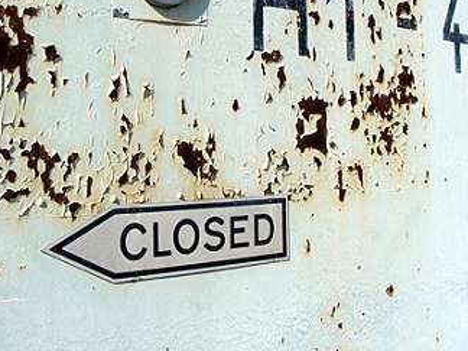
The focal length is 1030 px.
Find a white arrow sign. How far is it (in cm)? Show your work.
Position in the image: (178, 237)
Edges: (45, 252), (285, 226)
Apparent size = √((285 - 45)² + (252 - 226)²) = 241 px
Physical size ≈ 28.8 cm
Depth = focal length × physical size / apparent size = 1030 × 28.8 / 241 = 123.1 cm
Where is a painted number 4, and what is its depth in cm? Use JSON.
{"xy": [454, 32], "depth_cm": 158.4}
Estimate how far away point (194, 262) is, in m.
1.236
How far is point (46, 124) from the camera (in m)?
1.150
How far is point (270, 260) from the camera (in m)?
1.309
